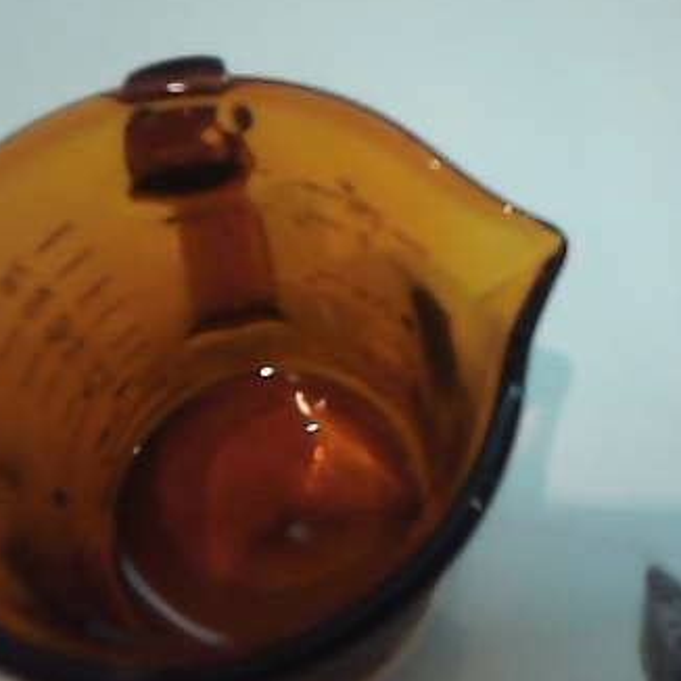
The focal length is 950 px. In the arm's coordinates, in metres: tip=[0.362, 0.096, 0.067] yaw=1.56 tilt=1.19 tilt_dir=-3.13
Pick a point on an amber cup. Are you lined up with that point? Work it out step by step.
Amber cup: at (203, 387)
Where the gripper would land if it went straight down: (323, 662)
Error right in the image ≈ -0.020 m
Error up in the image ≈ 0.037 m
Image right, in the arm's axes = (cos(yaw), sin(yaw)) = (cos(1.56), sin(1.56)) = (0.011, 1.000)
Image up, in the arm's axes = (-sin(yaw), cos(yaw)) = (-1.000, 0.011)
Move = error right · image right + error up · image up = -0.020 · (0.011, 1.000) + 0.037 · (-1.000, 0.011) = (-0.037, -0.020) m
New position = tip + move = (0.362, 0.096) + (-0.037, -0.020) = (0.325, 0.076) m
Length of the move = √((-0.037)² + (-0.020)²) = 0.042 m
Lined up (within 0.02 m)? 0.042 ≥ 0.02, so no
